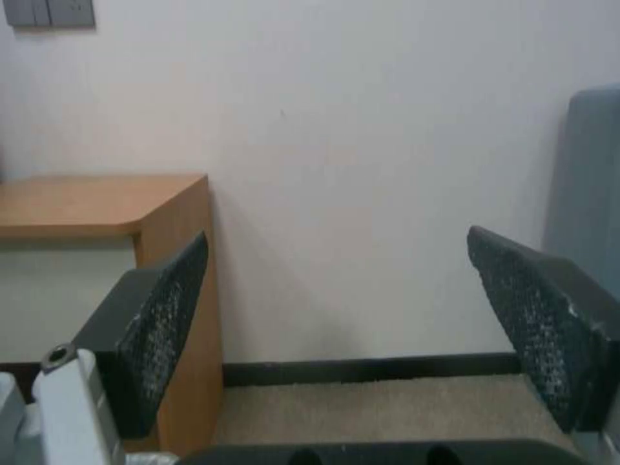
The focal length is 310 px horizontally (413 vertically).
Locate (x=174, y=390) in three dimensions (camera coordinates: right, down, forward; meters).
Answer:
(-0.233, 0.203, 0.531)

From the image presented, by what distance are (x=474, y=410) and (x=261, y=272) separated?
62.0cm

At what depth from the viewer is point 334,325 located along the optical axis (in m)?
0.851

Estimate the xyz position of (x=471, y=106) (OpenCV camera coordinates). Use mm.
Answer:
(374, -219, 726)

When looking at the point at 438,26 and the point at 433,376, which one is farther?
the point at 433,376

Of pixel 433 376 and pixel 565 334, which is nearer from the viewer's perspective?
pixel 565 334

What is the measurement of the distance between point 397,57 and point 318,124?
207 millimetres

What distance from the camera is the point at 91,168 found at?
723 mm

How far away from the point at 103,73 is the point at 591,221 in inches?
41.96

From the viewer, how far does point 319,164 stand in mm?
751

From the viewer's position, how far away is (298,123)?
0.727 m

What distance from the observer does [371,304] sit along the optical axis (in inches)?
33.23

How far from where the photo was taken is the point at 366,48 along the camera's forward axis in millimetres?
690

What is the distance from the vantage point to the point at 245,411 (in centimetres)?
78.9

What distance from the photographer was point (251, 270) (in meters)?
0.803

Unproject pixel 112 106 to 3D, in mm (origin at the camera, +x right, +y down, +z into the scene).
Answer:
(-447, -211, 699)

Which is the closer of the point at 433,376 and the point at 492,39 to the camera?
the point at 492,39

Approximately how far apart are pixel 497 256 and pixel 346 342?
0.791 meters

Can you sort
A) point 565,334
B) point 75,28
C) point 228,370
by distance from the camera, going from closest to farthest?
1. point 565,334
2. point 75,28
3. point 228,370

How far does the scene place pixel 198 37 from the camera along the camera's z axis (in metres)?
0.676

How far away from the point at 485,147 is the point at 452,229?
6.61 inches

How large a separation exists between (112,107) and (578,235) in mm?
1047

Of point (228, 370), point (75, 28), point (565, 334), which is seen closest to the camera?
point (565, 334)
